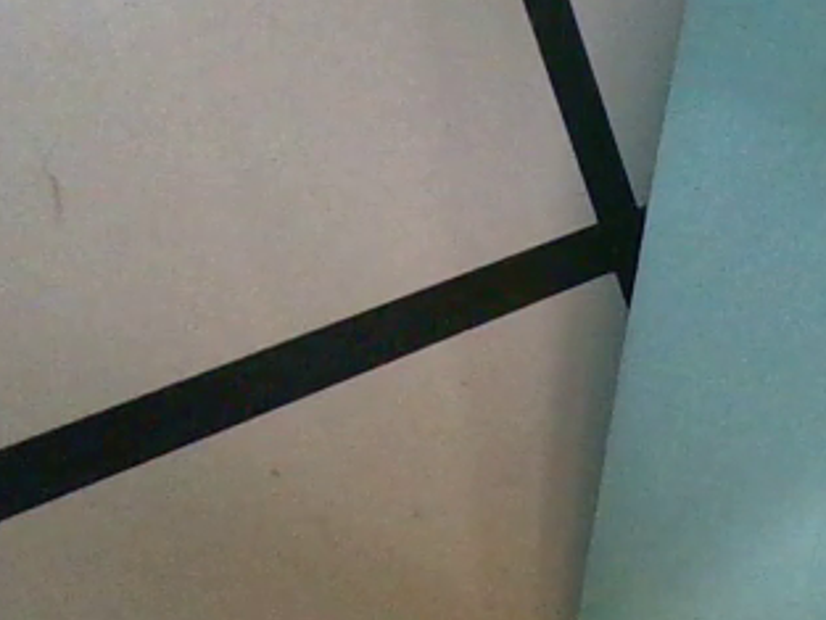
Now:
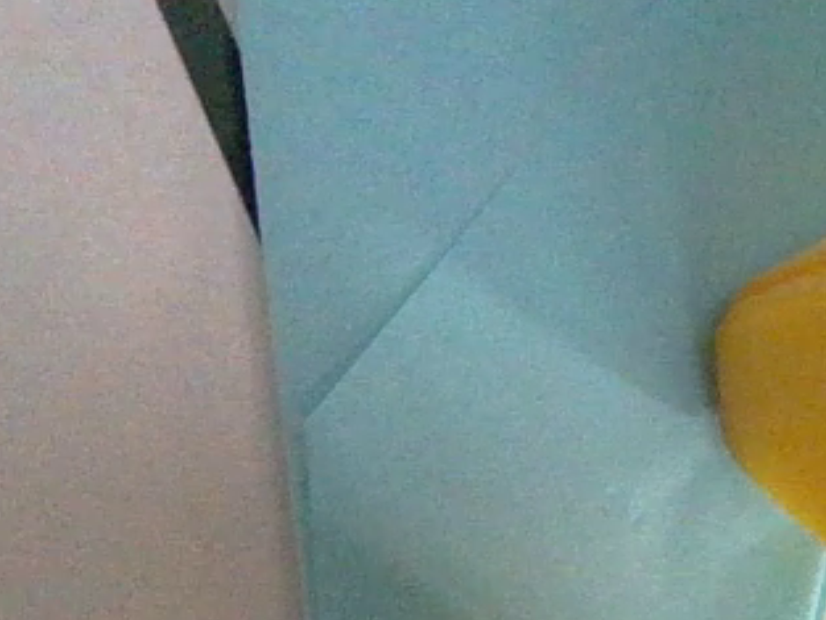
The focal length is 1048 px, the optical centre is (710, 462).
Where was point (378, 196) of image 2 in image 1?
out of view
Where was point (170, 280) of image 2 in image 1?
out of view
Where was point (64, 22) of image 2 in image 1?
out of view
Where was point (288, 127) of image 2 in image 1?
out of view
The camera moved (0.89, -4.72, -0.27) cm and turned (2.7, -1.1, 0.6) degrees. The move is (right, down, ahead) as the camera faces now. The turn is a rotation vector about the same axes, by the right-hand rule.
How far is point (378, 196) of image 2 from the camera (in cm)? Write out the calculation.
Same point in image 1: out of view, so can't triangulate
Estimated depth ≈ 8.0 cm
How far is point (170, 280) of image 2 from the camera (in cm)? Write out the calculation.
Same point in image 1: out of view, so can't triangulate
Estimated depth ≈ 7.2 cm
